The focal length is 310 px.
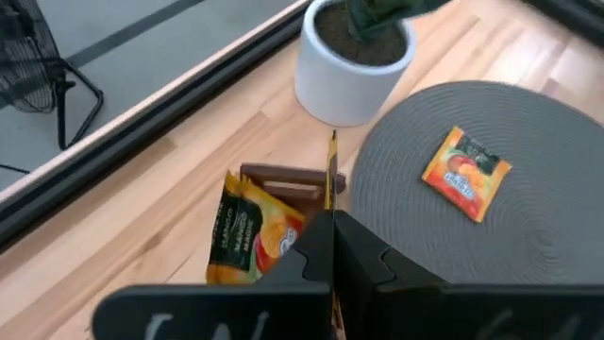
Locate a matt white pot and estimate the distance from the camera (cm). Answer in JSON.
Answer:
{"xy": [349, 70], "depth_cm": 23.1}

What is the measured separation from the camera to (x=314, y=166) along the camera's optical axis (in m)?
0.272

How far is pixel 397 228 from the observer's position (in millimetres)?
259

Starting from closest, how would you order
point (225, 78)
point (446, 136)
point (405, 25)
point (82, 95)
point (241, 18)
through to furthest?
point (405, 25)
point (225, 78)
point (446, 136)
point (82, 95)
point (241, 18)

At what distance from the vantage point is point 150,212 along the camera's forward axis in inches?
9.20

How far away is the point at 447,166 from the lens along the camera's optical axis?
0.940ft

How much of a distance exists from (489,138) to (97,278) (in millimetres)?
369

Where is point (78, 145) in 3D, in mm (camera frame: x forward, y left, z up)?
(232, 173, 21)

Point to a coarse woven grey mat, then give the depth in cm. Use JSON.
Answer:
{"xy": [528, 235], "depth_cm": 27.5}

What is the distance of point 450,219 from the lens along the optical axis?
27.0cm

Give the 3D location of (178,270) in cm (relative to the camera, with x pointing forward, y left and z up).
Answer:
(21.9, 9.1, -7.0)

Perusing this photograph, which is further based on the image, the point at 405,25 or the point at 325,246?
the point at 405,25

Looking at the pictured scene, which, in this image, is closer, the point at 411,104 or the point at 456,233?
the point at 456,233

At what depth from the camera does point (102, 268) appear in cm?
21.2

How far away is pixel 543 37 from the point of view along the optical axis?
411mm

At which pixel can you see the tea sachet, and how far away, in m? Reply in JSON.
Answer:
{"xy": [464, 174], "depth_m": 0.285}

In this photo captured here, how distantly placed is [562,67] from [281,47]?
1.188 feet

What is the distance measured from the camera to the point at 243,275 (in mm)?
172

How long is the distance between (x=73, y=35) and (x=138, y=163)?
1.452 metres

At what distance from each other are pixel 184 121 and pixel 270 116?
77mm
